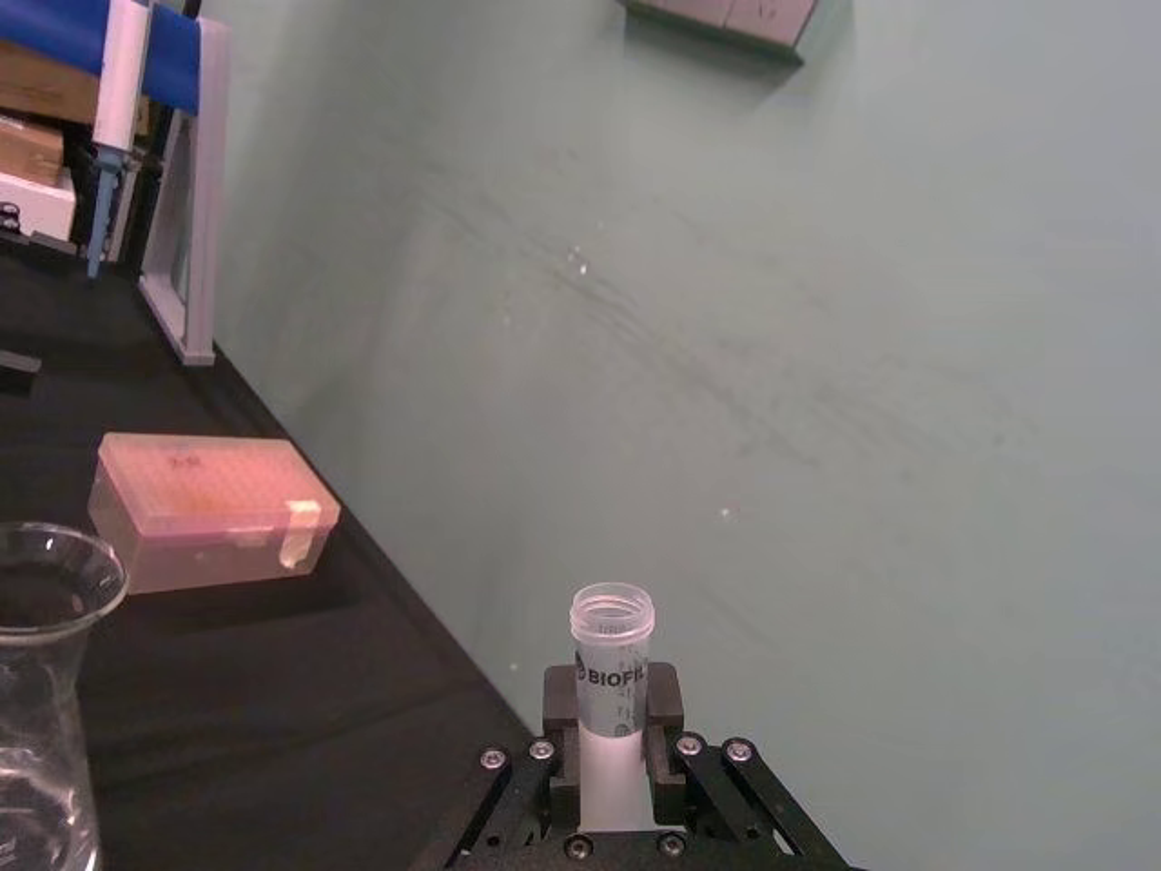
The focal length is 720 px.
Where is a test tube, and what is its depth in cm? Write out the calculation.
Position in the image: (603, 699)
Edges: (579, 706), (644, 706)
Span in the image = 644 - 579 = 65 px
Physical span ~ 1.3 cm
Distance = focal length * physical span / span in the image = 720 * 1.3 / 65 = 14.4 cm
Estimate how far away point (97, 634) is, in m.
0.359
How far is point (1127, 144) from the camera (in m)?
0.538
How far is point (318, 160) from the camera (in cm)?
118.8
